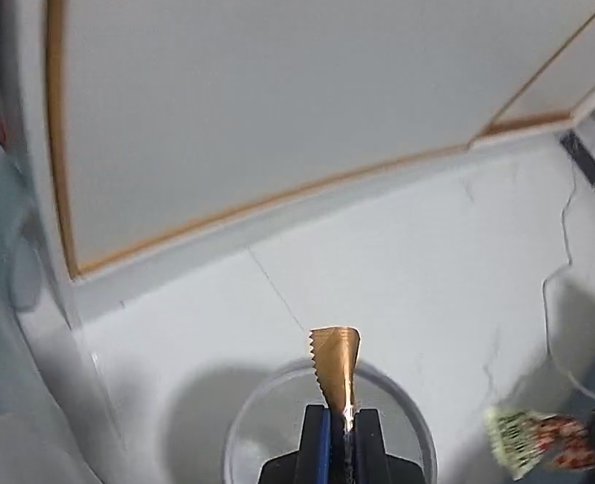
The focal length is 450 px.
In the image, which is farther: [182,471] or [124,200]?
[182,471]

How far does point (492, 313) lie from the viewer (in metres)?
0.807

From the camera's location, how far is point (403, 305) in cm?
74.0

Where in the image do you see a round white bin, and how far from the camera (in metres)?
[271,430], 0.363 metres

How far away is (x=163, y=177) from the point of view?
1.359ft

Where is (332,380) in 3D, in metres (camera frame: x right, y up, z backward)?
(0.009, -0.036, -0.114)

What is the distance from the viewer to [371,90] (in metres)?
0.491

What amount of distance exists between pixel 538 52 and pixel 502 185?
49.2cm

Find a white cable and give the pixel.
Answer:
(546,310)

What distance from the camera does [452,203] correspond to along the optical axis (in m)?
0.931

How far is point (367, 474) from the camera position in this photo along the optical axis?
8.3 cm

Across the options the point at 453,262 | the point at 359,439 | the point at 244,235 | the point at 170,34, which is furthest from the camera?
the point at 453,262

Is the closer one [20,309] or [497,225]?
[20,309]

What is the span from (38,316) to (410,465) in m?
0.571

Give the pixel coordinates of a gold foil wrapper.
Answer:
(339, 369)

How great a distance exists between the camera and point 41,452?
0.142m

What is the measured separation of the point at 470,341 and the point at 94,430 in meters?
0.631

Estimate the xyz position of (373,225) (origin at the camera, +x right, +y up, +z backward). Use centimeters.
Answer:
(13.7, 3.1, -80.8)

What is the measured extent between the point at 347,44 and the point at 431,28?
0.112 m

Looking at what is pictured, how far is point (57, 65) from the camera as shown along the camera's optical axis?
0.234 meters
